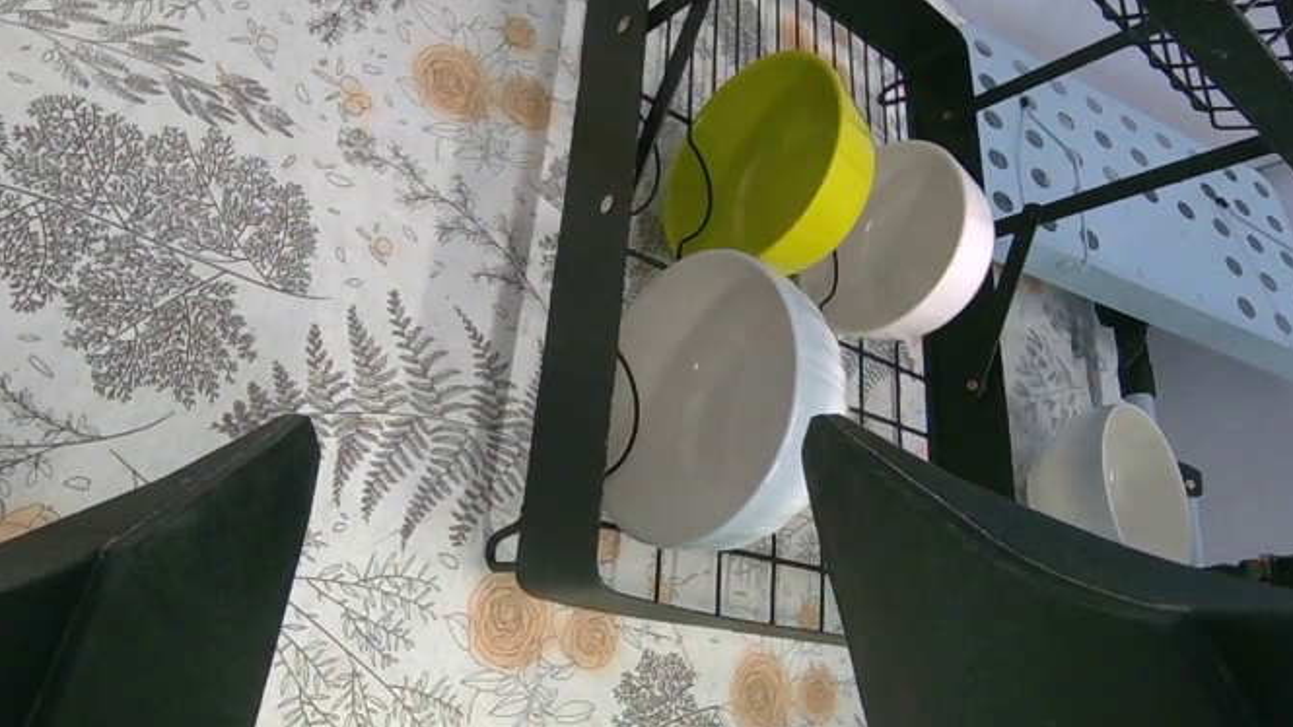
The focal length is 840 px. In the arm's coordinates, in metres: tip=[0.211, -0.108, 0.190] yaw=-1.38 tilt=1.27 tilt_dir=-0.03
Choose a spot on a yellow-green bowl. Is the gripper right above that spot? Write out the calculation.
Yellow-green bowl: at (782, 135)
Going straight down, the gripper lands at: (260, 506)
Offset right in the image ≈ 0.212 m
Offset up in the image ≈ 0.191 m
Image right, in the arm's axes = (cos(yaw), sin(yaw)) = (cos(-1.38), sin(-1.38)) = (0.190, -0.982)
Image up, in the arm's axes = (-sin(yaw), cos(yaw)) = (0.982, 0.190)
Move = offset right * image right + offset up * image up = 0.212 * (0.190, -0.982) + 0.191 * (0.982, 0.190) = (0.228, -0.172) m
Goal = tip + move = (0.211, -0.108) + (0.228, -0.172) = (0.439, -0.280) m
Distance to move = sqrt(0.228^2 + (-0.172)^2) = 0.286 m
Lined up (within 0.02 m)? 0.286 >= 0.02, so no
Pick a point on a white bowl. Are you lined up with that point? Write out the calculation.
White bowl: at (726, 337)
Going straight down, the gripper lands at: (260, 506)
Offset right in the image ≈ 0.154 m
Offset up in the image ≈ 0.072 m
Image right, in the arm's axes = (cos(yaw), sin(yaw)) = (cos(-1.38), sin(-1.38)) = (0.190, -0.982)
Image up, in the arm's axes = (-sin(yaw), cos(yaw)) = (0.982, 0.190)
Move = offset right * image right + offset up * image up = 0.154 * (0.190, -0.982) + 0.072 * (0.982, 0.190) = (0.100, -0.138) m
Goal = tip + move = (0.211, -0.108) + (0.100, -0.138) = (0.311, -0.246) m
Distance to move = sqrt(0.100^2 + (-0.138)^2) = 0.170 m
Lined up (within 0.02 m)? 0.170 >= 0.02, so no
